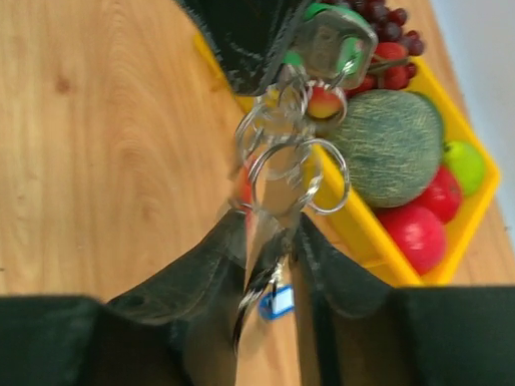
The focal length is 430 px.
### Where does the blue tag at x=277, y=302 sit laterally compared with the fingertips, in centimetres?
right by 1.1 cm

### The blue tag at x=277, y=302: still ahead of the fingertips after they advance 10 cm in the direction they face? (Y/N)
N

